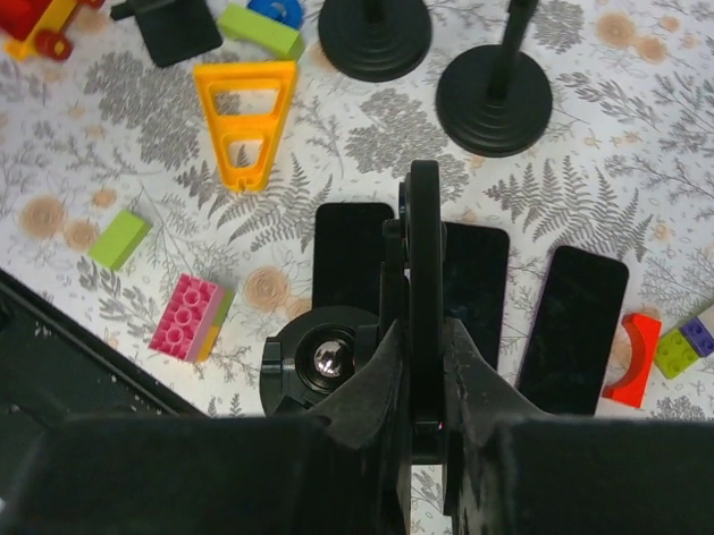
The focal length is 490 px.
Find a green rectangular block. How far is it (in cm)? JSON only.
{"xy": [129, 228], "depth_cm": 42.7}
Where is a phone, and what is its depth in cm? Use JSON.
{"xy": [584, 290], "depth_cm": 43.1}
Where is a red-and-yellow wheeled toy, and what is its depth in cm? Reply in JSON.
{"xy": [33, 14], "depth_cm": 44.1}
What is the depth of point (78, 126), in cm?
45.7
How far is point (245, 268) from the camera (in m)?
0.435
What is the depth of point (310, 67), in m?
0.477
